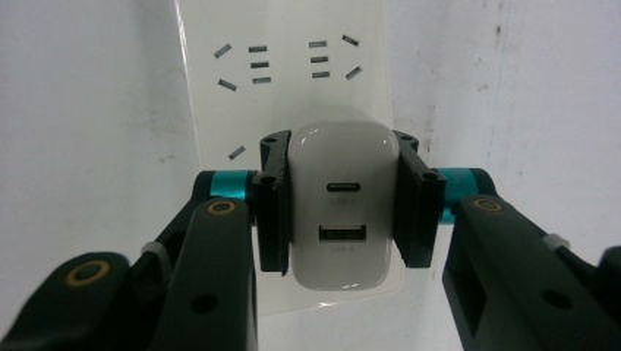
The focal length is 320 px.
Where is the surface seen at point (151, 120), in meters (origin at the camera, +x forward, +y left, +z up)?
(0.156, 0.078, 0.027)

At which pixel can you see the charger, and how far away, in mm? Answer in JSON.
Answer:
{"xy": [337, 212], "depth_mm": 97}

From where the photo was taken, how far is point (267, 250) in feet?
0.282

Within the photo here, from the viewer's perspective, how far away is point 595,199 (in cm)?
19.8

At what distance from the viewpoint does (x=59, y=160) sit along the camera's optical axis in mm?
153

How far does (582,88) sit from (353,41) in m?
0.151

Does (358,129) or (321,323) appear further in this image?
(321,323)

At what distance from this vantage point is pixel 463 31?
6.81 inches

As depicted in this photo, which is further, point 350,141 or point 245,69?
point 245,69

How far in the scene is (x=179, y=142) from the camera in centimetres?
15.9

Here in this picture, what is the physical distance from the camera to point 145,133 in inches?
6.17

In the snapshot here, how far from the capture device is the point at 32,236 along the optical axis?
155 mm

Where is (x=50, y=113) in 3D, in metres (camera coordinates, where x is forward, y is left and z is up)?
(0.150, 0.123, 0.029)

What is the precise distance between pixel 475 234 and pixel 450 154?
0.412ft

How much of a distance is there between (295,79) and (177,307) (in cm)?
10.6

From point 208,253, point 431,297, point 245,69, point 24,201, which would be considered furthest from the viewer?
point 431,297

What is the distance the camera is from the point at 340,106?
13.7 cm
